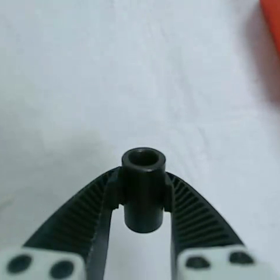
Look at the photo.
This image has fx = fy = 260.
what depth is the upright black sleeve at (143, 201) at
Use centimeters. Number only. 12.4
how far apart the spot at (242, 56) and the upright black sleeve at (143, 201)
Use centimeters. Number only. 14.1
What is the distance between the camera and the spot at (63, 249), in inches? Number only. 3.2
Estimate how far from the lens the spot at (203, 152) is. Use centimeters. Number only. 19.2
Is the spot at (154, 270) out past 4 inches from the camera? yep
